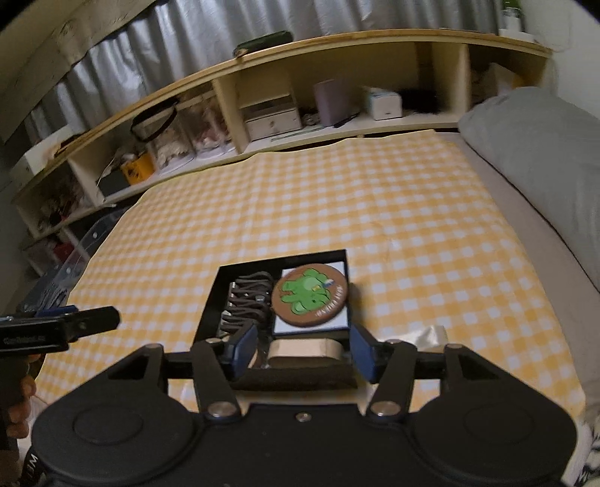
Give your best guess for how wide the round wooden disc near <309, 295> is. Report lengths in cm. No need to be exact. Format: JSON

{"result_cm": 10}

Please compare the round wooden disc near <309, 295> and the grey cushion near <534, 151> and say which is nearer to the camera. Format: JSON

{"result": "round wooden disc"}

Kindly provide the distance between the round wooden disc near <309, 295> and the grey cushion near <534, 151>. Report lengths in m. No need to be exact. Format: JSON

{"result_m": 0.55}

